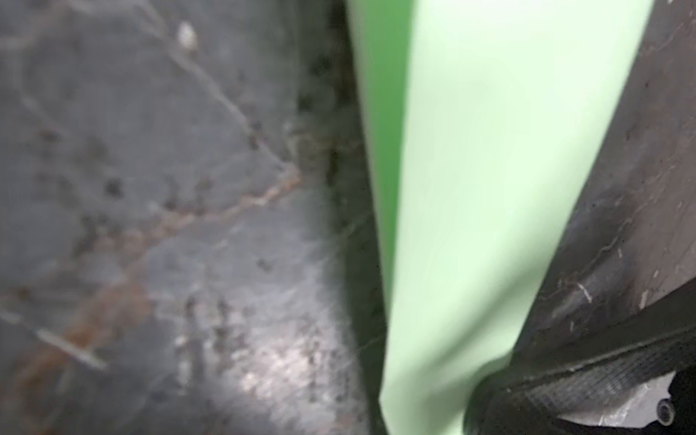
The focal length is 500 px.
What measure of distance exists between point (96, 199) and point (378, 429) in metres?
0.051

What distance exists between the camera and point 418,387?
0.078 metres

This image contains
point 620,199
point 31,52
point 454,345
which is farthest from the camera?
point 620,199

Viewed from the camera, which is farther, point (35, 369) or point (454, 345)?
point (454, 345)

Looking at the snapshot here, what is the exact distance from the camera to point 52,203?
5.0 cm

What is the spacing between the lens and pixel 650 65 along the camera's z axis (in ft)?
0.325

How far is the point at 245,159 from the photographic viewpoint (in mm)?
58

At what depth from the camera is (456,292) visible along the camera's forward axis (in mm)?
78

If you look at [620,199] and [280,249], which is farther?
[620,199]

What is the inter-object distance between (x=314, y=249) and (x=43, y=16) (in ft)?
0.107

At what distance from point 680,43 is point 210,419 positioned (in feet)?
0.380

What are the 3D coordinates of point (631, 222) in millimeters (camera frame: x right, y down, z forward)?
(68, 1, 110)

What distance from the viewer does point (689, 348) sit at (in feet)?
0.266

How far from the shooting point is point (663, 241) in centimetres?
12.2

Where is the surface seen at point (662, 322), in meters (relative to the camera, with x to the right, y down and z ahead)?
(0.059, 0.018, 0.083)

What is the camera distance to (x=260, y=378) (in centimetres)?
6.4

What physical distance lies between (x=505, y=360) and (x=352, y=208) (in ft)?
0.152

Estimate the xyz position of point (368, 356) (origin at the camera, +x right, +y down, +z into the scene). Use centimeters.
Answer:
(0.3, 1.9, 7.3)

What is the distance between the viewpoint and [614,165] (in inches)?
3.93

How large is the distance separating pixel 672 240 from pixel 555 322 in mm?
54

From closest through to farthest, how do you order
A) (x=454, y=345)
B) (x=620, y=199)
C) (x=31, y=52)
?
1. (x=31, y=52)
2. (x=454, y=345)
3. (x=620, y=199)

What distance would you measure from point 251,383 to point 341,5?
44mm

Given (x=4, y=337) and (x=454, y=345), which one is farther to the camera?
(x=454, y=345)
